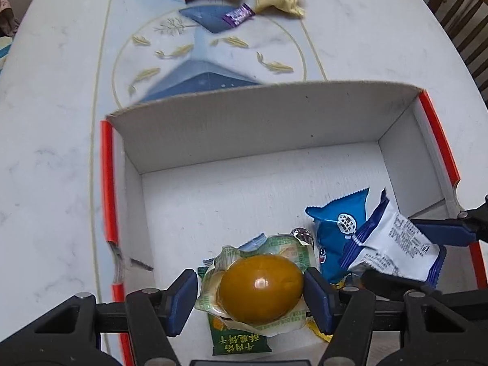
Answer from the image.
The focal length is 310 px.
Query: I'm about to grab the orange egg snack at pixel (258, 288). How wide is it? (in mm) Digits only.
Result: 39
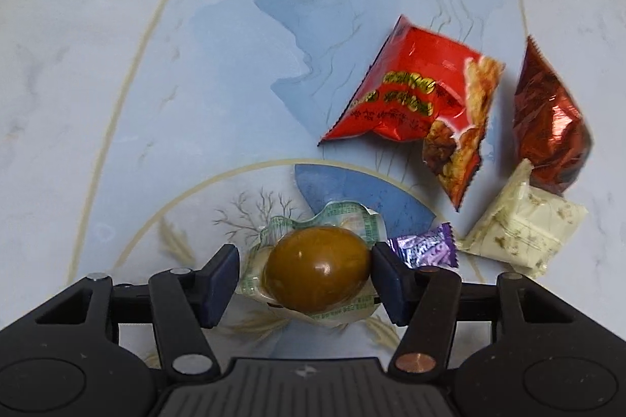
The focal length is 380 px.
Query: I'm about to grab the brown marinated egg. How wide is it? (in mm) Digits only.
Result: 37
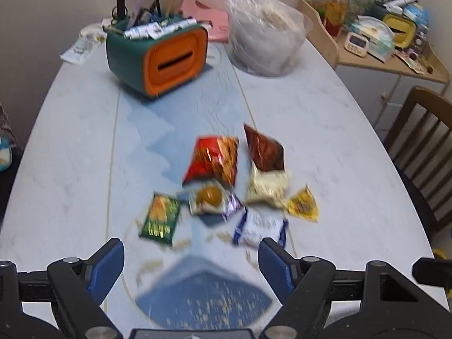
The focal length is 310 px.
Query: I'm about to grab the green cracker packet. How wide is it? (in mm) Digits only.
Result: 48
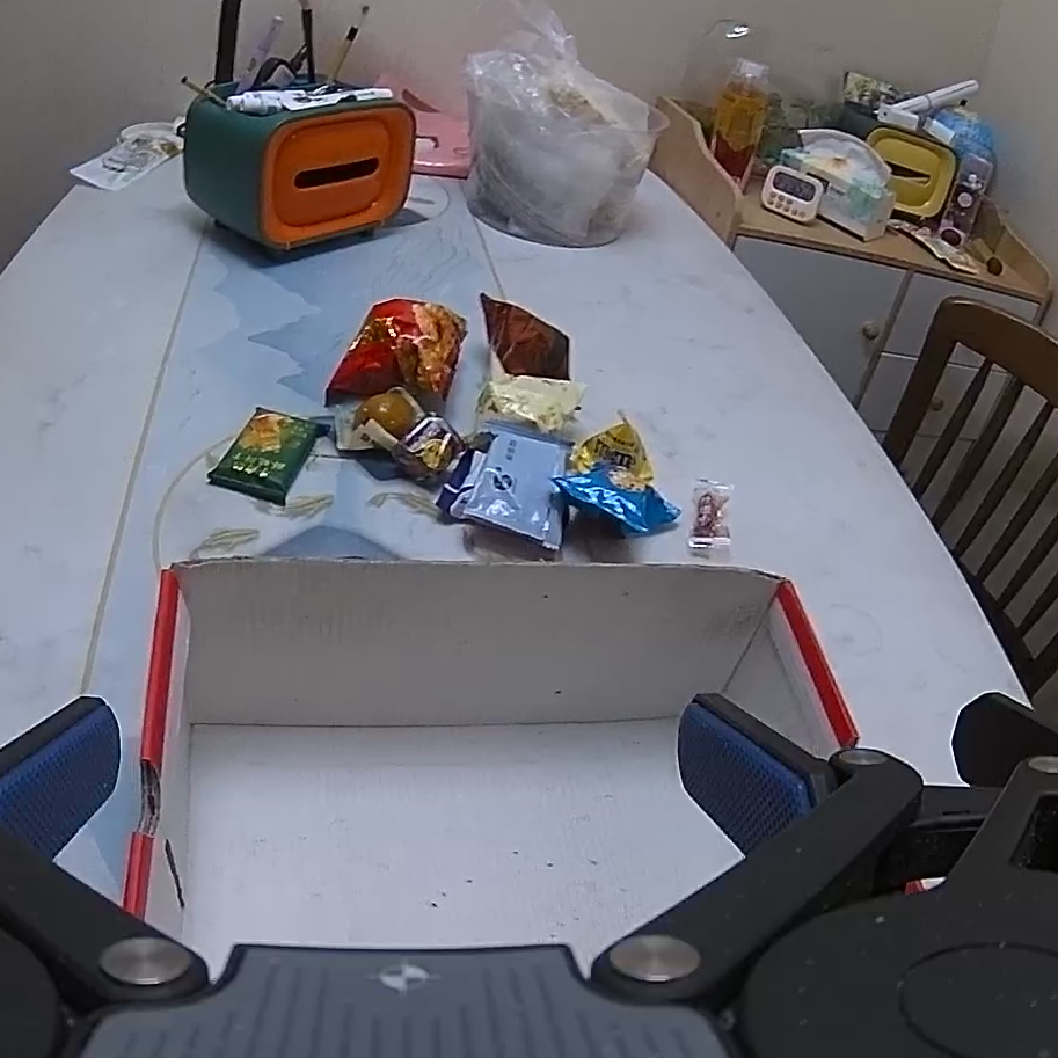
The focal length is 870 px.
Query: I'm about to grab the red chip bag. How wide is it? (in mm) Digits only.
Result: 85
